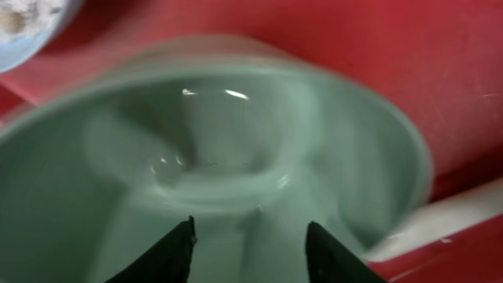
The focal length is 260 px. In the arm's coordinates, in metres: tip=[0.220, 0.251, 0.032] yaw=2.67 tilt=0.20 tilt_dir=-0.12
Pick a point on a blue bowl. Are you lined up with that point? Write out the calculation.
Blue bowl: at (18, 50)
Where the gripper would land: (263, 175)
Gap right in the image ≈ -0.118 m
Gap up in the image ≈ 0.055 m
Image right, in the arm's axes = (cos(yaw), sin(yaw)) = (cos(2.67), sin(2.67)) = (-0.891, 0.454)
Image up, in the arm's axes = (-sin(yaw), cos(yaw)) = (-0.454, -0.891)
Move = gap right × image right + gap up × image up = -0.118 × (-0.891, 0.454) + 0.055 × (-0.454, -0.891) = (0.080, -0.103) m
Goal = tip + move = (0.220, 0.251) + (0.080, -0.103) = (0.300, 0.148) m
Distance to move = √(0.080² + (-0.103)²) = 0.130 m
Lined up (within 0.02 m)? 0.130 ≥ 0.02, so no
